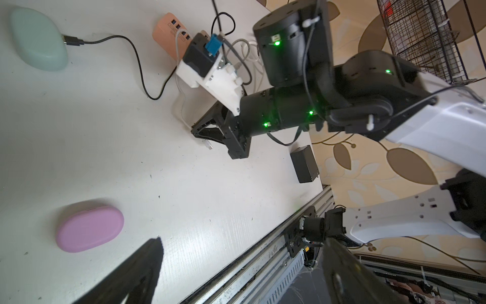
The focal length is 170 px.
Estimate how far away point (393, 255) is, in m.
0.632
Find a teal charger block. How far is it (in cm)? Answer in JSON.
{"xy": [41, 38], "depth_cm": 19.6}
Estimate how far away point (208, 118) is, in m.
0.277
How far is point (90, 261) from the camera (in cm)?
19.9
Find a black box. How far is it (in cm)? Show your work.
Location: (302, 155)
Endpoints: (299, 147), (310, 181)
Apparent span = sqrt((310 - 299)^2 + (181 - 147)^2) = 36 px
Actual span ≈ 10.8 cm
Distance = focal length * actual span / apparent span = 170 * 10.8 / 36 = 51.0 cm
